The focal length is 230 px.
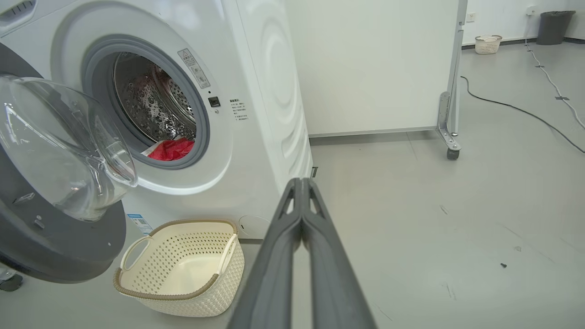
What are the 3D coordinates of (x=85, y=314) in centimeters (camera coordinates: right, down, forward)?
(-61.9, 40.6, 65.5)

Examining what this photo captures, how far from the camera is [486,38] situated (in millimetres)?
2163

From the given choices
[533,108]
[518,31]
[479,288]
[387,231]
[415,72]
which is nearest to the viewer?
[479,288]

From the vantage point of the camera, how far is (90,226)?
1.309 ft

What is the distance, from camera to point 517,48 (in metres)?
2.116

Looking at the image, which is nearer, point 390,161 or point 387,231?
point 387,231

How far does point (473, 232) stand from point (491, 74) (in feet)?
5.553

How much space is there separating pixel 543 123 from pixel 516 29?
1.973 metres

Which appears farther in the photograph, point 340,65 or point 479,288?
point 340,65

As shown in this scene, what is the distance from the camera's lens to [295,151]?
2.478 feet

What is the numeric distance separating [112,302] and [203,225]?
1.187 ft

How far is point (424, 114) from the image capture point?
3.290 ft

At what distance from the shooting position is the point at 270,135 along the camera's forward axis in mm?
543

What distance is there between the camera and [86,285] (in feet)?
2.442

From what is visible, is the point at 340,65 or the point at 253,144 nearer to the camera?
the point at 253,144

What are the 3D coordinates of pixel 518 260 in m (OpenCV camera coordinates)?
(0.585, 0.207, 0.554)

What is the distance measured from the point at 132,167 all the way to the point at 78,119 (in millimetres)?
131

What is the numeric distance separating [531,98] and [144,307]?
2.085 m

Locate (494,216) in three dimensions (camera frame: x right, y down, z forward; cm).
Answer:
(62.9, 11.2, 67.6)

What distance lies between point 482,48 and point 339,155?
2.316 metres

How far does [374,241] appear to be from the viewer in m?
0.690

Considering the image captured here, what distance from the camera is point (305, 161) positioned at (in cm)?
91.7

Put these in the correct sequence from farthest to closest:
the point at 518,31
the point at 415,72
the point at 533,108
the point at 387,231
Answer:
1. the point at 518,31
2. the point at 533,108
3. the point at 415,72
4. the point at 387,231
